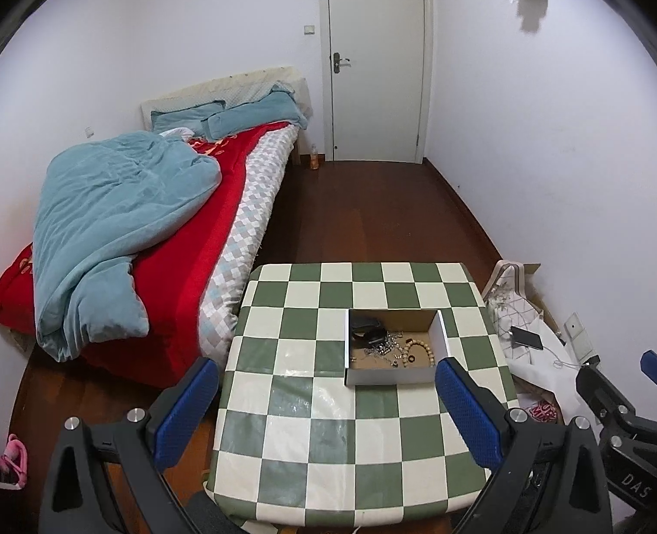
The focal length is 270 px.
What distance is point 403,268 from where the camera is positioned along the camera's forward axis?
2.096 ft

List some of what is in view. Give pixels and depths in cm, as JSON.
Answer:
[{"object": "bed", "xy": [219, 213], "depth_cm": 77.4}, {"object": "open white cardboard box", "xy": [390, 375], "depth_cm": 39.4}, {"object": "closed white door", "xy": [375, 72], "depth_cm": 172.3}, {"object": "table", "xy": [306, 425], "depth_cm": 37.5}]

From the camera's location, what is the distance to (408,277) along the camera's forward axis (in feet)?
2.022

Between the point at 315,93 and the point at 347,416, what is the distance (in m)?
2.247

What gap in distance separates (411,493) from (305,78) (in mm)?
2417

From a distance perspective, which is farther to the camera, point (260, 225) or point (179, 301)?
point (260, 225)

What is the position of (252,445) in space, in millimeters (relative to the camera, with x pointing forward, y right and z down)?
(344, -122, 285)

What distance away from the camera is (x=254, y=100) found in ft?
5.824

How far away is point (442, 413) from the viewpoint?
1.234ft

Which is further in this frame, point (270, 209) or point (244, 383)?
point (270, 209)

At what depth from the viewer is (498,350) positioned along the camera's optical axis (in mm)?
455

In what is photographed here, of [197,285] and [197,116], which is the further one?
[197,116]

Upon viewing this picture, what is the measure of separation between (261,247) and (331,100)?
56.60 inches

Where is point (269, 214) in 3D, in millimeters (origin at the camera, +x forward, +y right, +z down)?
(918, -210, -187)

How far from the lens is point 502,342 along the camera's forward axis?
75.9 centimetres

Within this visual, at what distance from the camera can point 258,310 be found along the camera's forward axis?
0.552 m

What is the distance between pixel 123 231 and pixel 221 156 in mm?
870

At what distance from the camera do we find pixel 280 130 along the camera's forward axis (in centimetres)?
154.5
